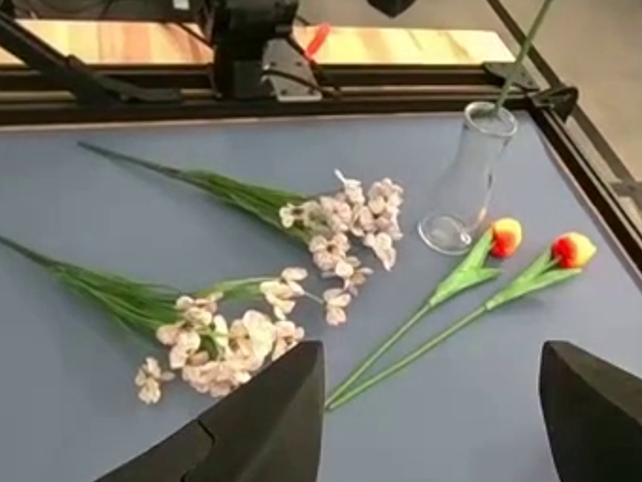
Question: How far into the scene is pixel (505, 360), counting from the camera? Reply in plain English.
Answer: Depth: 52 cm.

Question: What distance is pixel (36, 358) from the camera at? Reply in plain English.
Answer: The camera is 47 cm from pixel (36, 358).

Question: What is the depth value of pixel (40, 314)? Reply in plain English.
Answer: It's roughly 49 cm from the lens.

